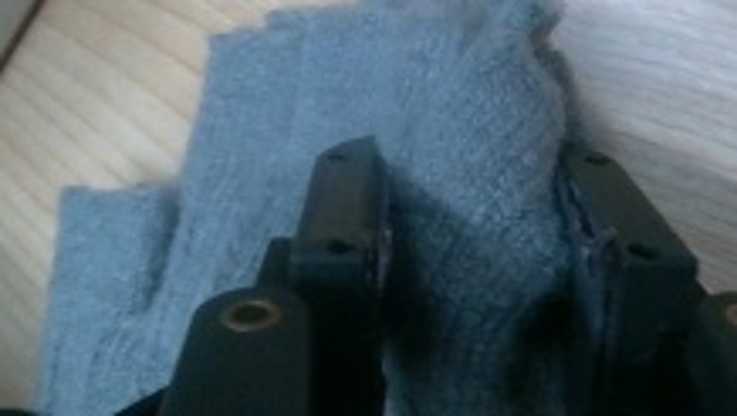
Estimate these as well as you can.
Find the distance between the point at <346, 255> and the camera. Measure in centimetres. Format: JSON -> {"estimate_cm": 7.4}
Is the point at <708, 15> or is the point at <424, 353> the farther one from the camera? Format: JSON -> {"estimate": "point at <708, 15>"}
Could you figure out which of the point at <644, 224> and the point at <424, 49> is farther away? Format: JSON -> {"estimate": "point at <424, 49>"}
Could you tell me how far apart the point at <346, 255> and the point at <424, 353> really are? Measure in centimetres. Format: JSON -> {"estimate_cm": 2.0}
what's the gap in depth from the point at <380, 289> to the point at <99, 197>
Measure in centimetres. Format: JSON -> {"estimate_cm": 5.4}
what's the real distance the point at <644, 224> to the point at <380, 289>
Measure in centimetres. Format: JSON -> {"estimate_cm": 2.9}
